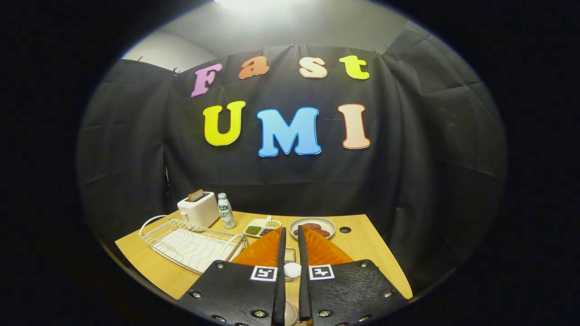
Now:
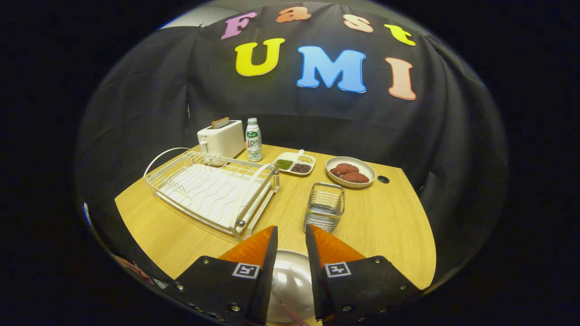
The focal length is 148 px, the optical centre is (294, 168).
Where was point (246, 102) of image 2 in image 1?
[217, 173]
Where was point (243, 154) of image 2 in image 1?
[218, 222]
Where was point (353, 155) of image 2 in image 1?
[316, 212]
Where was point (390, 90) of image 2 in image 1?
[344, 143]
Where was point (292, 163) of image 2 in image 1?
[260, 228]
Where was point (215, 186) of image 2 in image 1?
[199, 250]
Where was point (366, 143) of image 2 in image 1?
[329, 199]
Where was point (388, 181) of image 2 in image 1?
[349, 230]
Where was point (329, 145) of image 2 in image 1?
[294, 206]
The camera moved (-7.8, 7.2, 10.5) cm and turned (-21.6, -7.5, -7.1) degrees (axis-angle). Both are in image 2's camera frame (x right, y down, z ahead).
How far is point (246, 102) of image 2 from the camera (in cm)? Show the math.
Match in image 1: (217, 173)
Lens distortion: too large to triangulate
Estimated depth ≈ 70.5 cm
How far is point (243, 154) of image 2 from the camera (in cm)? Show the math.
Match in image 1: (218, 222)
Lens distortion: too large to triangulate
Estimated depth ≈ 64.8 cm
